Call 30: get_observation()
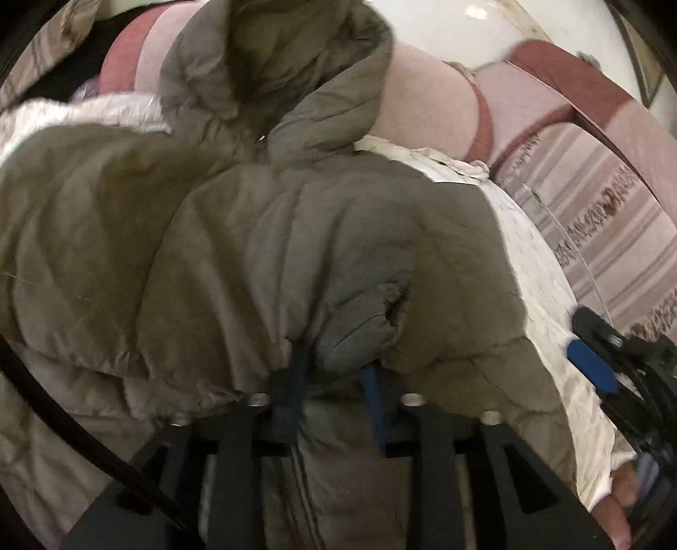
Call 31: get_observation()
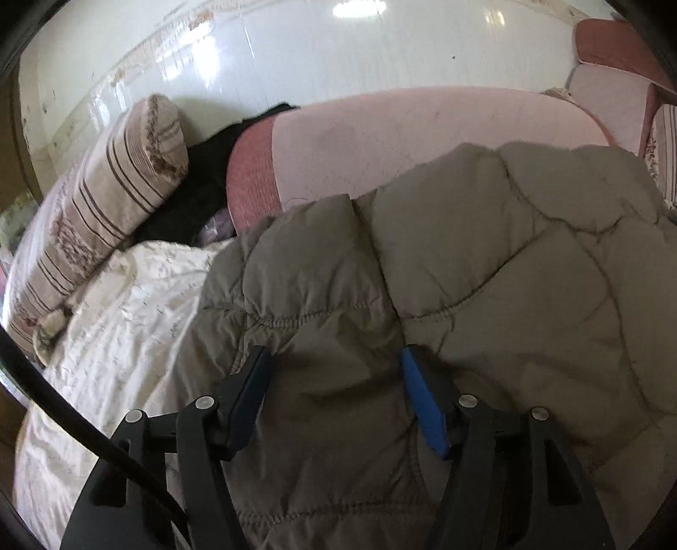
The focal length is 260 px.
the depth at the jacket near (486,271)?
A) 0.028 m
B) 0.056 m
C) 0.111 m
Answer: C)
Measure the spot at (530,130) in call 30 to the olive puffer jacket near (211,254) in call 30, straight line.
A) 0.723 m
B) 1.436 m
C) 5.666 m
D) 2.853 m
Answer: A)
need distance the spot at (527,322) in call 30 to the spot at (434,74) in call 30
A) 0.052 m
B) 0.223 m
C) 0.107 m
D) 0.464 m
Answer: D)
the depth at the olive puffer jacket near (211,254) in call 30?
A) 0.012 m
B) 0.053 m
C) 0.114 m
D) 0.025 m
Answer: C)
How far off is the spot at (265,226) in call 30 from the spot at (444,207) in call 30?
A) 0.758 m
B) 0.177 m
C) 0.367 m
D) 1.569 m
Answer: B)
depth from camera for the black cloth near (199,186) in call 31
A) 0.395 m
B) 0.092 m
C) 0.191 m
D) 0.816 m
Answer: A)
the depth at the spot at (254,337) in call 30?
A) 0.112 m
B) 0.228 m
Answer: A)
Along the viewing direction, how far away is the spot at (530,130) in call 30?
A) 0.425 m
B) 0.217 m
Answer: A)
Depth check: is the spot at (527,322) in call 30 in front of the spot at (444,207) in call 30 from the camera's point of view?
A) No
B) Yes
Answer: A)
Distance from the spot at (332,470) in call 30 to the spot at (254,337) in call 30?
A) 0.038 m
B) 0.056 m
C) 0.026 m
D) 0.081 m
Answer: D)
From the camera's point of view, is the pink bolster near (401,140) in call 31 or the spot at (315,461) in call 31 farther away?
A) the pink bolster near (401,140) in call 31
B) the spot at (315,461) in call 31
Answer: A)
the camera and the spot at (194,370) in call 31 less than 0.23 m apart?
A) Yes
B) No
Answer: A)
